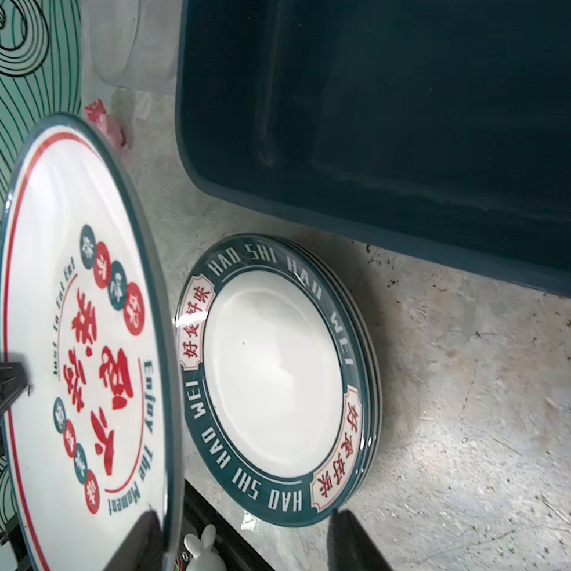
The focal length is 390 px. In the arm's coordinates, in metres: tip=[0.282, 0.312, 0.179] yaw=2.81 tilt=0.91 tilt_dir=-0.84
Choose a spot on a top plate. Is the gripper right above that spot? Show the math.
Top plate: pixel (94, 440)
Going straight down, the gripper lands at: (481, 391)
Error right in the picture ≈ -0.103 m
Error up in the picture ≈ -0.010 m
Picture right, in the arm's axes = (cos(yaw), sin(yaw)) = (cos(2.81), sin(2.81)) = (-0.946, 0.326)
Picture up, in the arm's axes = (-sin(yaw), cos(yaw)) = (-0.326, -0.946)
Move = error right · picture right + error up · picture up = -0.103 · (-0.946, 0.326) + (-0.010) · (-0.326, -0.946) = (0.101, -0.024) m
Target = tip + move = (0.282, 0.312) + (0.101, -0.024) = (0.383, 0.288) m
Length of the move = √(0.101² + (-0.024)²) = 0.104 m
Lined up (within 0.02 m)? 0.104 ≥ 0.02, so no
